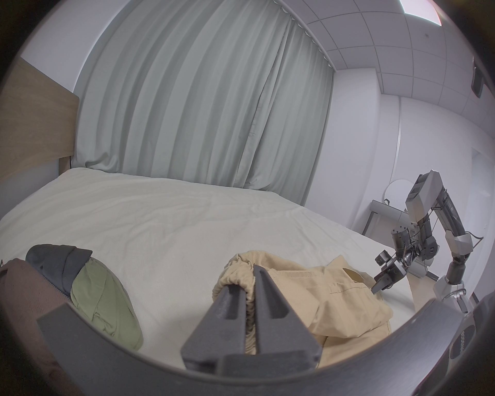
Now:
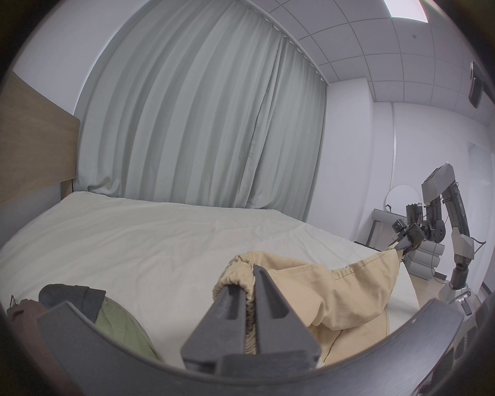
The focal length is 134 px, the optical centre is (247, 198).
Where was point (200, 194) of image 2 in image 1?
[198, 171]
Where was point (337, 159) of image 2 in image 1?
[339, 147]
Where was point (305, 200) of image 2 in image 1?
[304, 185]
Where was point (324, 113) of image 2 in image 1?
[329, 99]
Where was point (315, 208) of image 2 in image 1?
[314, 194]
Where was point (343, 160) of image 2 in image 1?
[345, 148]
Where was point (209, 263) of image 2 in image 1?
[202, 232]
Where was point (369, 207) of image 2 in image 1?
[368, 198]
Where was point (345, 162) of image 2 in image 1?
[347, 150]
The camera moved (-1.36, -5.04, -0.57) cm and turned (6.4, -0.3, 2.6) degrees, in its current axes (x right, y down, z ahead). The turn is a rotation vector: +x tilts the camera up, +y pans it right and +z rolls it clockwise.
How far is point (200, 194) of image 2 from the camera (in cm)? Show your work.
Match in image 1: (198, 171)
Lens distortion: small
With the camera's turn undone = (198, 171) rotated by (-6.4, 0.3, -2.6) degrees = (199, 189)
Parallax in y = 189 - 194 = -5 px, too small to triangulate
Depth by eye ≈ 113.2 cm
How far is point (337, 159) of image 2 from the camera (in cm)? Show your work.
Match in image 1: (339, 147)
Lens distortion: too large to triangulate
Depth by eye ≈ 185.6 cm
